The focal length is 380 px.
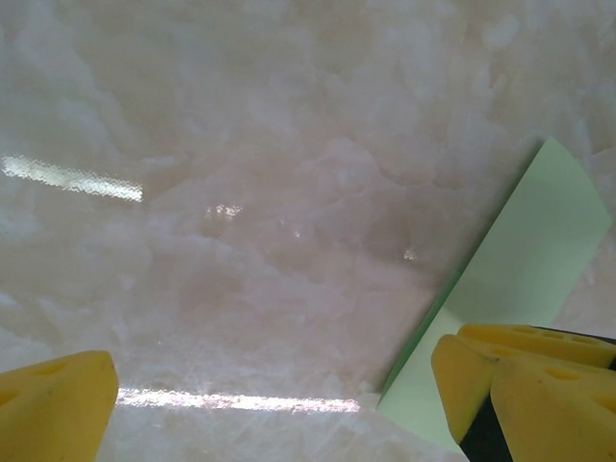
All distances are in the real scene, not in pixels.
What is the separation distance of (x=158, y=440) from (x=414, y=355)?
147 millimetres

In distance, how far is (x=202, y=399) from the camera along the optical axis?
0.621 feet

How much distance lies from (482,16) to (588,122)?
0.341 ft

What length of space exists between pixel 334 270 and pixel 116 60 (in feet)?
0.452

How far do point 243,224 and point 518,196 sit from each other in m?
0.169

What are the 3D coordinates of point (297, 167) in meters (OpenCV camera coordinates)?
(-0.002, -0.032, 0.185)

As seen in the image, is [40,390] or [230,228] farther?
[230,228]

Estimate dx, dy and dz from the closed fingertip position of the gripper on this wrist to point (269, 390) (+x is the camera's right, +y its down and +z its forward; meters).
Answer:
(-0.018, 0.048, 0.106)

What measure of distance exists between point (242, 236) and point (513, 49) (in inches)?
7.28

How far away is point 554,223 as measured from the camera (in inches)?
9.63

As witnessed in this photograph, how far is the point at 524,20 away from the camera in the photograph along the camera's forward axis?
0.694ft

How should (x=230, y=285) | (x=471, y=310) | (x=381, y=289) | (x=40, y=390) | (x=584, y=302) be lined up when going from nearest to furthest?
(x=40, y=390) → (x=230, y=285) → (x=381, y=289) → (x=471, y=310) → (x=584, y=302)

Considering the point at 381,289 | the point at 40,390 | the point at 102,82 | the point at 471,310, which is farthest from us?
the point at 471,310

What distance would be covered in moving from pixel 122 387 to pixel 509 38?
273 millimetres

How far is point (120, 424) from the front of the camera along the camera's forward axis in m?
0.179

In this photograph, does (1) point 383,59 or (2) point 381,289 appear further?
(2) point 381,289

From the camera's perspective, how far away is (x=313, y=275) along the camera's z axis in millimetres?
197

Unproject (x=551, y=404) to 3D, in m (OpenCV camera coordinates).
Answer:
(0.049, 0.033, 0.073)

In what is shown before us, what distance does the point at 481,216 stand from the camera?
0.225 meters

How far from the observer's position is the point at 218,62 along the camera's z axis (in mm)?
166

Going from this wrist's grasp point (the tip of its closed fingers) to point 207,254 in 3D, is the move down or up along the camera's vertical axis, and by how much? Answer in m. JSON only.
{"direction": "up", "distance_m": 0.025}

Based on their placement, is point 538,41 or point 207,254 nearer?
point 207,254

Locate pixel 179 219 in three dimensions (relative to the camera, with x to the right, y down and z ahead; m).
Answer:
(-0.056, -0.006, 0.172)

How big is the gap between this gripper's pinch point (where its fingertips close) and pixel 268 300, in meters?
0.099

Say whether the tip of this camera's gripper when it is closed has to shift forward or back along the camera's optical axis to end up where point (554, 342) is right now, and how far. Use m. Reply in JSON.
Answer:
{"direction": "forward", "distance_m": 0.033}

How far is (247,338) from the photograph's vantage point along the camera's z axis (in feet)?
0.628

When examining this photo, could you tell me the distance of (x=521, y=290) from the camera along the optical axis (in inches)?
9.62
